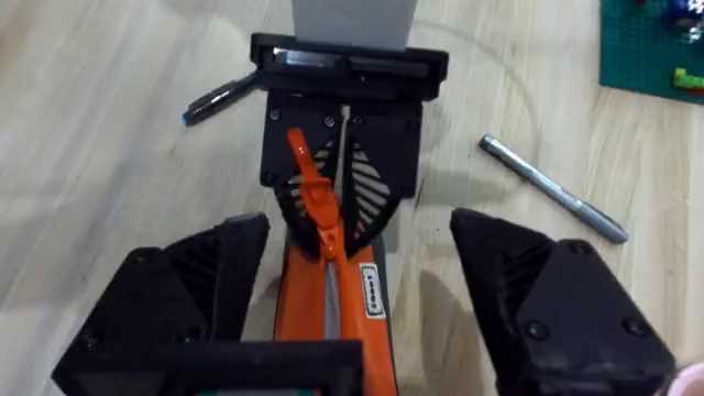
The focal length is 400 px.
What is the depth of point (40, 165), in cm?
33.1
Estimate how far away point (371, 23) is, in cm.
18.6
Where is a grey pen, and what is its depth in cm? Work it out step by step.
Position in the image: (552, 188)
Opposite edges: (480, 140), (626, 241)
Size in pixels = √((626 − 480)² + (241 − 140)²) = 178 px
True size ≈ 14.2 cm
Depth = focal length × true size ÷ size in pixels = 400 × 14.2 ÷ 178 = 31.9 cm
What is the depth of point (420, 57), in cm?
20.0
